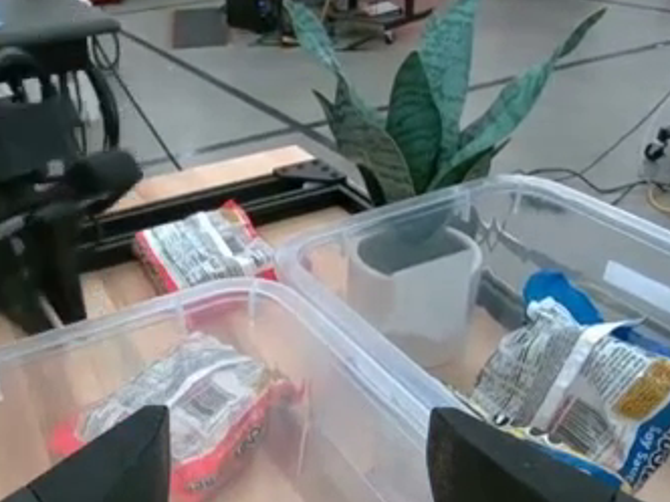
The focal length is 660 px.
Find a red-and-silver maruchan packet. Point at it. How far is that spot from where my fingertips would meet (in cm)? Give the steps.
Where the fingertips would meet: pixel (306, 433), depth ≈ 10.9 cm
Red-and-silver maruchan packet: pixel (202, 248), depth ≈ 55.2 cm
Forward = object depth - fingertip depth = 55.2 - 10.9 = 44.3 cm
Right of the fingertips ≈ -4.4 cm
Down from the fingertips ≈ -8.0 cm
Straight-line distance = √(forward² + right² + down²) = √(44.3² + (-4.4)² + (-8.0)²) = 45.2 cm
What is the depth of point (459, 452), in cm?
9.2
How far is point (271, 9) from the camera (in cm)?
457.3
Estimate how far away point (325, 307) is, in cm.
29.6
